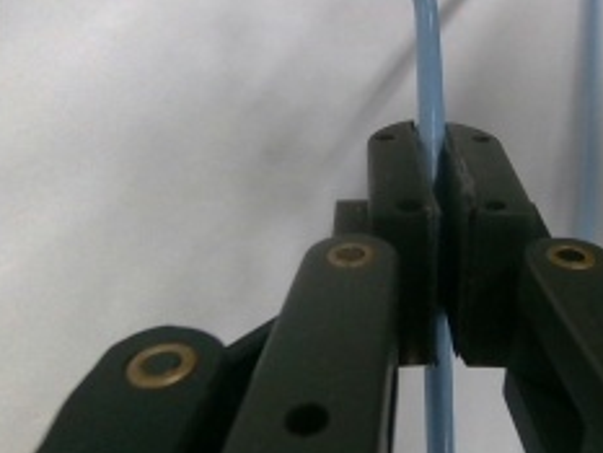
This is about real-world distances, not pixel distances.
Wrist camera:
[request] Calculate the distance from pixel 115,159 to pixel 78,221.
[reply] 16 millimeters
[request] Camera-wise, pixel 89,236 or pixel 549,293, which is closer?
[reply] Pixel 549,293
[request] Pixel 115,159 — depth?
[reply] 128 millimeters
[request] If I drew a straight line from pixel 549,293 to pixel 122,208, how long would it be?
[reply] 91 millimeters
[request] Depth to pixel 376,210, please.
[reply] 90 millimeters
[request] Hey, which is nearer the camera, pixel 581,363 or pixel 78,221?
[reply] Pixel 581,363
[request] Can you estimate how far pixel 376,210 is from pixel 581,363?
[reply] 40 millimeters
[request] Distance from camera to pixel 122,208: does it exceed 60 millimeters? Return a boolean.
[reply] True
